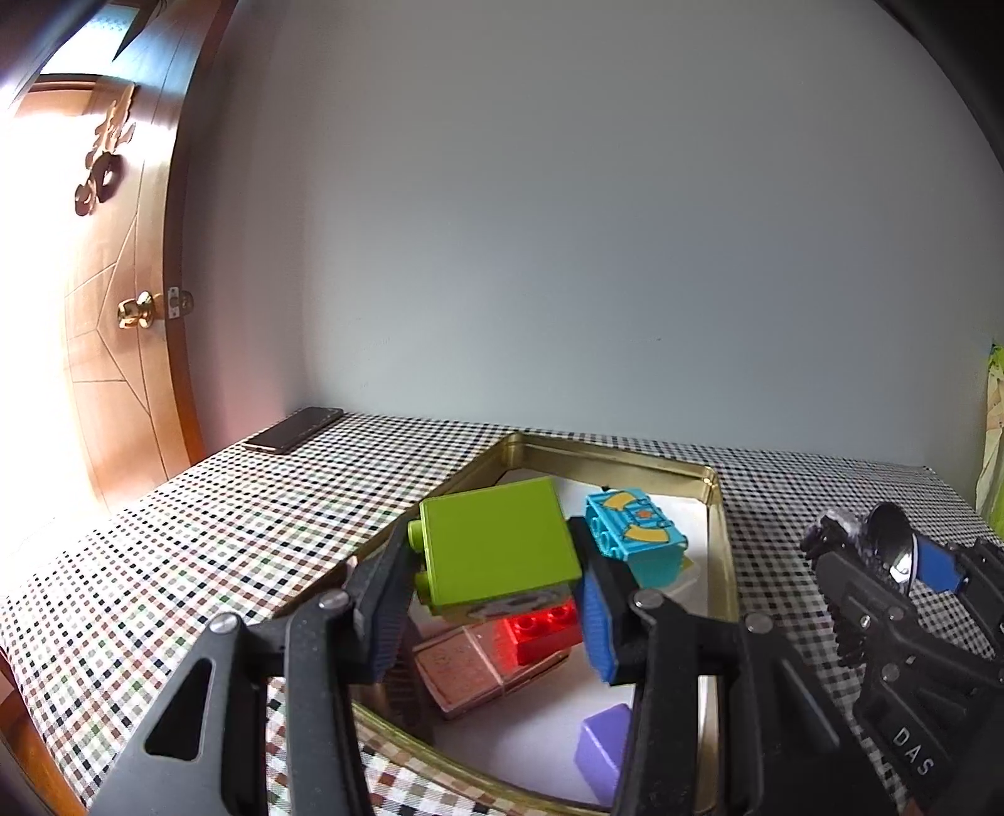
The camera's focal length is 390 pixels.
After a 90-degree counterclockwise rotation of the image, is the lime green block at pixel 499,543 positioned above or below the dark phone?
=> above
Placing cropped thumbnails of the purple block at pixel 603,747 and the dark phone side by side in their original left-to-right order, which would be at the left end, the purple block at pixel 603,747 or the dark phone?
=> the dark phone
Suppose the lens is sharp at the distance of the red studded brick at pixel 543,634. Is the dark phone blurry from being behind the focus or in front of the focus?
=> behind the focus
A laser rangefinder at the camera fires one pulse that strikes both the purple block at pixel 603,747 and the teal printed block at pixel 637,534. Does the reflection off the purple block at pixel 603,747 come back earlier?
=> yes
